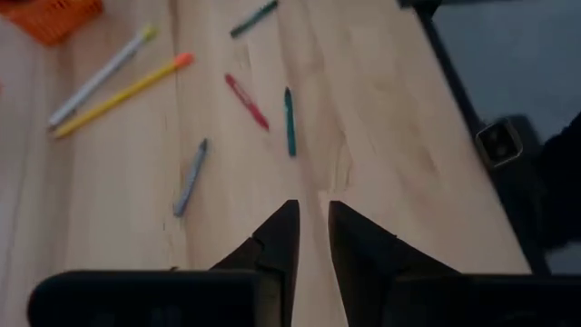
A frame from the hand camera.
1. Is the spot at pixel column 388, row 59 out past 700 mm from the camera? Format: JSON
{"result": false}
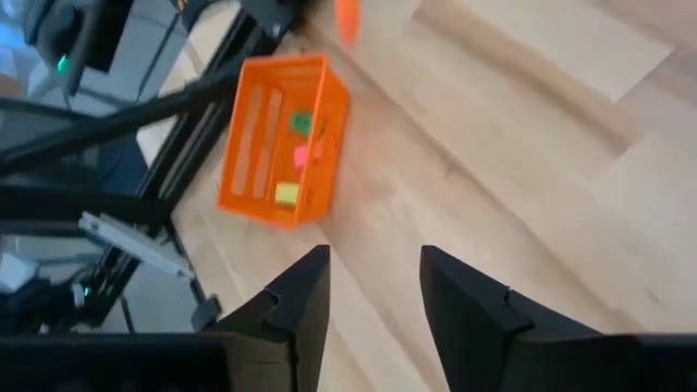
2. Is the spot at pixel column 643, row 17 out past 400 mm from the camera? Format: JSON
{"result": false}
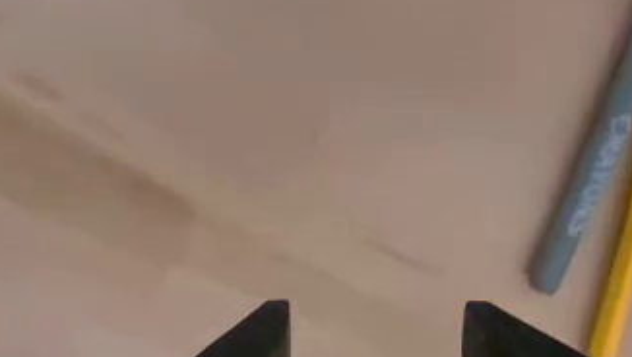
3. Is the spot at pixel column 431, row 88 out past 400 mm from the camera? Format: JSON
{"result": false}
